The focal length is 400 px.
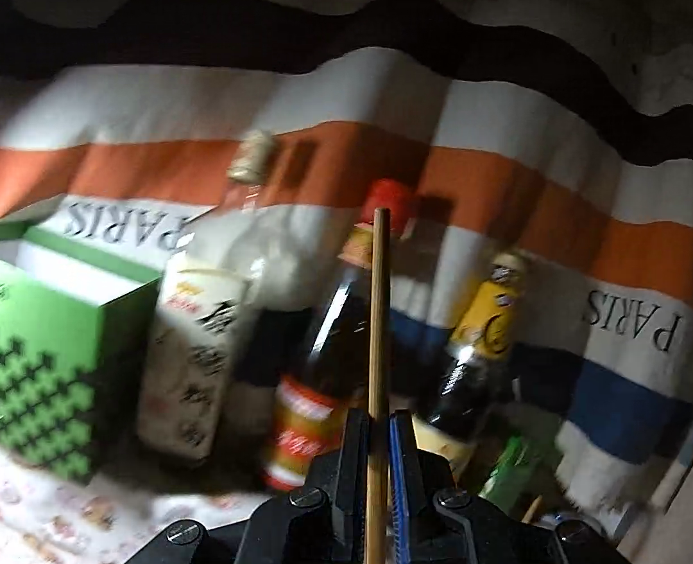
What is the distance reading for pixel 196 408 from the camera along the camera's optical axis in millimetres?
255

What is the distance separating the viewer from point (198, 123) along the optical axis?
0.961 ft

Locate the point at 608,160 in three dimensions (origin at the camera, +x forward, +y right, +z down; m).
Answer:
(0.304, 0.246, -0.123)

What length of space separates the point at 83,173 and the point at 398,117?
26.4cm

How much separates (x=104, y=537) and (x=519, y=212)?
16.93 inches

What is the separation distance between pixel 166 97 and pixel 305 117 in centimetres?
11.3

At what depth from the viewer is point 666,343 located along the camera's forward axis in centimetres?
23.9

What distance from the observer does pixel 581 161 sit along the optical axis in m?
0.289

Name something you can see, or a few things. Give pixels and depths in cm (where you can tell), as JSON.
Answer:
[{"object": "green patterned box", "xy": [22, 339]}, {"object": "single wooden chopstick", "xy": [378, 307]}, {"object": "pale bottle", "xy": [202, 352], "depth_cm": 25.1}]

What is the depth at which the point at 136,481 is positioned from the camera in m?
0.232

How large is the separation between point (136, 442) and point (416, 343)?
0.771 ft

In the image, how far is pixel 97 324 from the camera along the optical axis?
187 mm

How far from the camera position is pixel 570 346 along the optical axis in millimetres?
339

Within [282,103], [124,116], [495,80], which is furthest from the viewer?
[282,103]

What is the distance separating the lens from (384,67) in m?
0.267

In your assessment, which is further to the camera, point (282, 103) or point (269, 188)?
point (282, 103)

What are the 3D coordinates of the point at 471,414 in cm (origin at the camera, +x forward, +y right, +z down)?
(27.6, 9.4, 10.0)

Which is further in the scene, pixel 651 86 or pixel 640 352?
pixel 651 86
